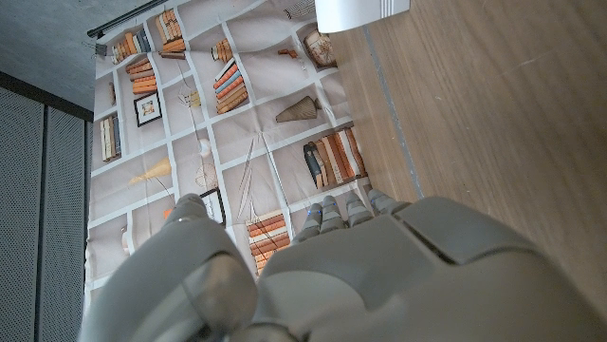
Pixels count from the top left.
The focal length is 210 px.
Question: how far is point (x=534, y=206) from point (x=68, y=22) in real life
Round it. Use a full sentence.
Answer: The Euclidean distance from point (x=68, y=22) to point (x=534, y=206) measures 60 inches.

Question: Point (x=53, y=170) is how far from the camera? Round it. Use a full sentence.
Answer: The camera is separated from point (x=53, y=170) by 45 inches.

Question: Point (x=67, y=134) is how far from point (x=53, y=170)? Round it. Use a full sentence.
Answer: Between point (x=53, y=170) and point (x=67, y=134), the distance is 9 inches.

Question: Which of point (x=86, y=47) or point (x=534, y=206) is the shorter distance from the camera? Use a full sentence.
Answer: From the camera's viewpoint, the closer of point (x=86, y=47) and point (x=534, y=206) is point (x=534, y=206).

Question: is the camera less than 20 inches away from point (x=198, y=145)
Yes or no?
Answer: no

